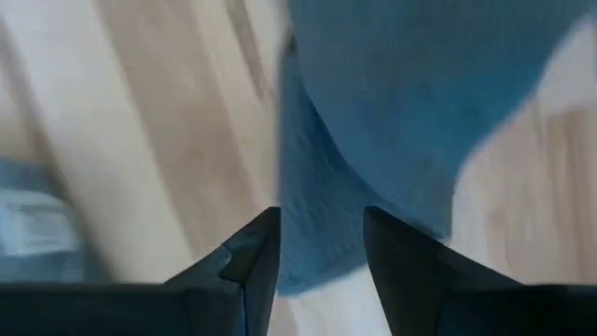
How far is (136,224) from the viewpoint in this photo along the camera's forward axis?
0.178 meters

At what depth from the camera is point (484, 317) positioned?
0.157ft

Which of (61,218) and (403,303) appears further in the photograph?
(61,218)

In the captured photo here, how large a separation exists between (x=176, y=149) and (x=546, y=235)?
25.3 centimetres

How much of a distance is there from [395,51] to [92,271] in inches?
8.38

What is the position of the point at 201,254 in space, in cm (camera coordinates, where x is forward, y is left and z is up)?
(18.9, 6.1, -5.4)

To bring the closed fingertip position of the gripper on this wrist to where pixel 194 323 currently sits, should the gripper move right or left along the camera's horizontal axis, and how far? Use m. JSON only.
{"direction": "left", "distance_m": 0.023}

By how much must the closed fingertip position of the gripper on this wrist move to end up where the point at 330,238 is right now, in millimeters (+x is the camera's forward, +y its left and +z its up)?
(72, -9, -23)

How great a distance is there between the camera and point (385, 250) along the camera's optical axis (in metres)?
0.084

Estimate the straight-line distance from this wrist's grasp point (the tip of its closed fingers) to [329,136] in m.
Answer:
0.071

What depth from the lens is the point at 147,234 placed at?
0.590 feet

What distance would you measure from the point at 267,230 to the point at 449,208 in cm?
15.6

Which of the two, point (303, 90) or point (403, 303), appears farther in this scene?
point (303, 90)

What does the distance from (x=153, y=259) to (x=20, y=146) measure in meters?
0.094

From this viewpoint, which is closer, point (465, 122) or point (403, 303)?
point (403, 303)

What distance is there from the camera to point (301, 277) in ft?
0.618

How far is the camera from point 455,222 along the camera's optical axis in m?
0.197

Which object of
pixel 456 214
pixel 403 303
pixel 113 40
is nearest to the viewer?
pixel 403 303

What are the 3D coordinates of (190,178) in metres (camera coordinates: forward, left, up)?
(0.178, 0.063, -0.006)

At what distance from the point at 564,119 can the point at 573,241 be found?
0.296 feet

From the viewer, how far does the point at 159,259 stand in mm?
184

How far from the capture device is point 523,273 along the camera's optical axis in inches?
8.34

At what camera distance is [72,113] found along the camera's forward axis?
15.9 cm

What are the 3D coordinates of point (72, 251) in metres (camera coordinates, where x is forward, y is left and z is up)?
(0.168, 0.127, -0.047)

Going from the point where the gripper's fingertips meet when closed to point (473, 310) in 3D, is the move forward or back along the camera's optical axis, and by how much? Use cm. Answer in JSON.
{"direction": "back", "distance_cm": 5.9}

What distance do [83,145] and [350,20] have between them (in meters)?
0.160

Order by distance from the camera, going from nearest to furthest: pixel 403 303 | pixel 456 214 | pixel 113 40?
pixel 403 303, pixel 113 40, pixel 456 214
